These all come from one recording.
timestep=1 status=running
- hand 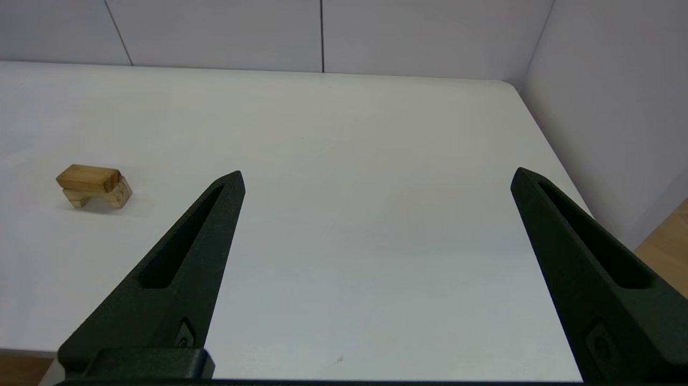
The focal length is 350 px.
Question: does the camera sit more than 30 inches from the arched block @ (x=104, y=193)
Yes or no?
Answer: No.

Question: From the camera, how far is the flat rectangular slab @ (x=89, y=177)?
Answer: About 16.1 inches.

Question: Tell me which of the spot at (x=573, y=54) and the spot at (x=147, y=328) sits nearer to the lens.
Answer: The spot at (x=147, y=328).

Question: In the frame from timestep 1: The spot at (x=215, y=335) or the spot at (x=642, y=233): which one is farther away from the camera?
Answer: The spot at (x=642, y=233).

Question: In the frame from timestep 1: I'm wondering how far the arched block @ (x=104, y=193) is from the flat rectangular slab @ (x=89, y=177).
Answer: About 1.0 inches.

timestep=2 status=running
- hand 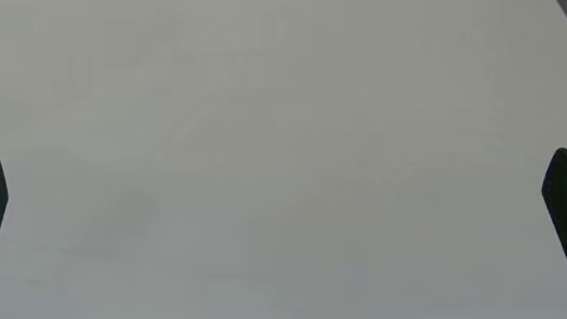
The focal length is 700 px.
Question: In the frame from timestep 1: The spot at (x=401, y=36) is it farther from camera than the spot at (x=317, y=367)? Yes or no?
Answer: Yes.

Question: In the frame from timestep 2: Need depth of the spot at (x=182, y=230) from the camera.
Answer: About 16.9 inches.

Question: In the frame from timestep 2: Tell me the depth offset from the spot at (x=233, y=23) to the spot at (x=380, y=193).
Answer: About -6.3 inches.

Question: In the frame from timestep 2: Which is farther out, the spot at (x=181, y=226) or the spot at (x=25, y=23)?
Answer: The spot at (x=25, y=23).

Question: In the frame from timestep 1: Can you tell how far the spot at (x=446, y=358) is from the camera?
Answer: About 11.9 inches.

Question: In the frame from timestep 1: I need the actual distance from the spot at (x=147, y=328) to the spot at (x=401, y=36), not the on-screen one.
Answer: About 26.1 inches.

